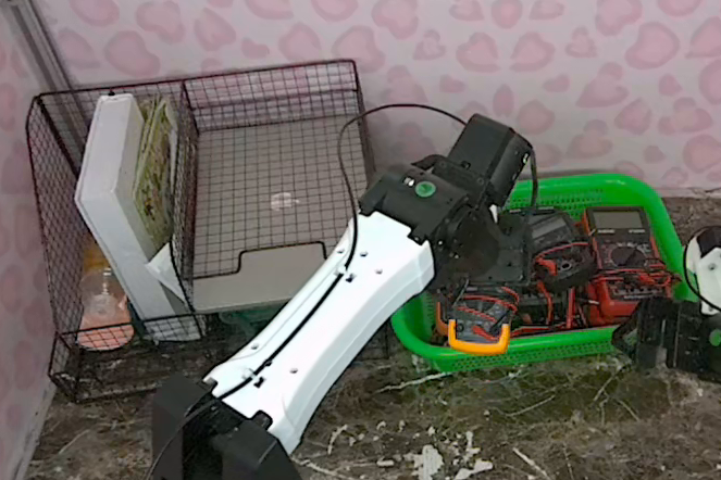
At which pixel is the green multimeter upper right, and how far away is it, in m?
(563, 257), 0.977 m
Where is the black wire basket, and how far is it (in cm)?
(156, 204), 97.6 cm
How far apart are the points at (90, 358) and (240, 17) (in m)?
0.478
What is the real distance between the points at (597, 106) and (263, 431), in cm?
79.0
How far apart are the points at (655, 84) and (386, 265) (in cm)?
68.0
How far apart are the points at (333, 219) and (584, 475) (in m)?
0.415
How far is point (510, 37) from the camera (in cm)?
107.0
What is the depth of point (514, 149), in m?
0.689
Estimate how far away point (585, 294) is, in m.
1.050
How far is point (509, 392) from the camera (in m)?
1.021
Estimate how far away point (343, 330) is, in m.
0.551
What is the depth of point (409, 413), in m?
1.008
